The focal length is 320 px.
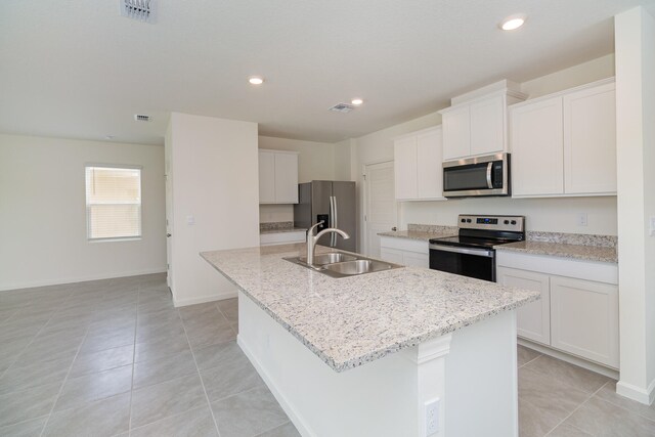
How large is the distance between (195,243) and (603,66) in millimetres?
4594

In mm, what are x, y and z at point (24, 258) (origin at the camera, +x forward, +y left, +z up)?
(5066, 4868, -640)

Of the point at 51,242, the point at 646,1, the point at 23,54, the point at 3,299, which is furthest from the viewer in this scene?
the point at 51,242

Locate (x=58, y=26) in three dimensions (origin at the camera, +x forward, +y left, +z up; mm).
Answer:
(2049, 1743, 1248)

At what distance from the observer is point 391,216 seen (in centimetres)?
496

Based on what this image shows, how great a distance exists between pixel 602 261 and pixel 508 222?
3.53ft

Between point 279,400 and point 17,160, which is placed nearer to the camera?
point 279,400

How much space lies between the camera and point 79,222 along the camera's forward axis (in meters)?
5.42

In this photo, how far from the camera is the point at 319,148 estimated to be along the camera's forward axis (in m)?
5.99

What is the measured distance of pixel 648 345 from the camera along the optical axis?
78.4 inches

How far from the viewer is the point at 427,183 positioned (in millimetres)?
3895

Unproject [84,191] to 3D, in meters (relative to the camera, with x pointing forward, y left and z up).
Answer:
(5.45, 4.20, 0.46)

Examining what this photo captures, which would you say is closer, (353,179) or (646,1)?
(646,1)

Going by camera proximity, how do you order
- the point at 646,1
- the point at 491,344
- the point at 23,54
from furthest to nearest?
1. the point at 23,54
2. the point at 646,1
3. the point at 491,344

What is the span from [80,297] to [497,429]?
5313mm

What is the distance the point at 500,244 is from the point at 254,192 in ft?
10.4

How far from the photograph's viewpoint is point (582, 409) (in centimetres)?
195

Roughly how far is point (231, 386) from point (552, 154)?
3.16m

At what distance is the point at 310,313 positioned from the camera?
3.90 feet

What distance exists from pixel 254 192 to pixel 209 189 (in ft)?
2.03

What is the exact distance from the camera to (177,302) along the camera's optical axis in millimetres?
4066

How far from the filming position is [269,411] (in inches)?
79.0
